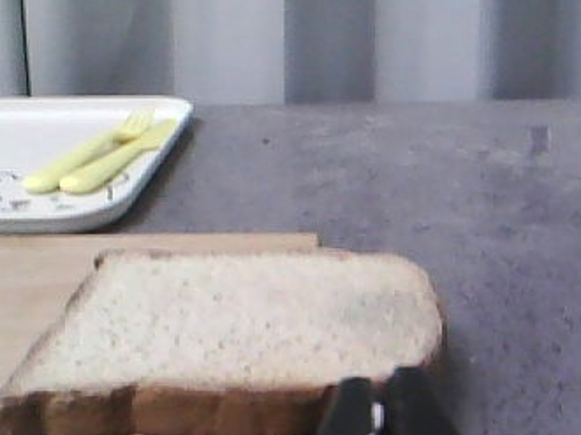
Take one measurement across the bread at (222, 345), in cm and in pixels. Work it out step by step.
Real span ≈ 13.7 cm
Endpoints: (30, 351), (442, 339)
Span in pixels = √((442 - 30)² + (351 - 339)²) = 412 px
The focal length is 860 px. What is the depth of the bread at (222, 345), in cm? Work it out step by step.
Depth = focal length × real span / span in pixels = 860 × 13.7 / 412 = 28.6 cm
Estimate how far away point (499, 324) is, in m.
0.37
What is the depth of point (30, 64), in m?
0.75
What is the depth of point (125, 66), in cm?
78.6
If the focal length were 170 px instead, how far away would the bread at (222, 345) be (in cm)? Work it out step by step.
Depth = focal length × real span / span in pixels = 170 × 13.7 / 412 = 5.7 cm
